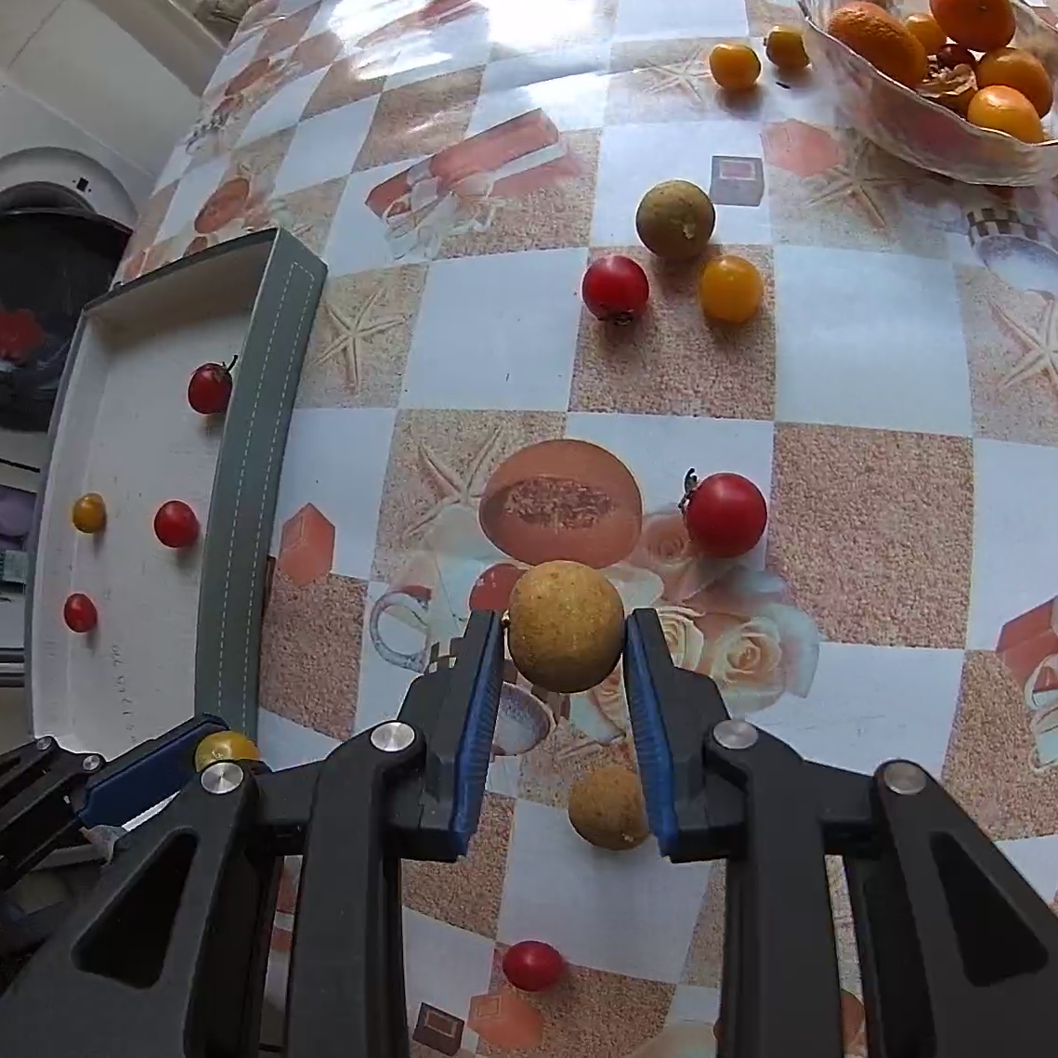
Planning a pinch grasp on the brown longan: how wide is it? [millimeters]
Close to 24 mm.
Of the two, the brown longan and the red tomato, which one is farther back?
The red tomato is farther.
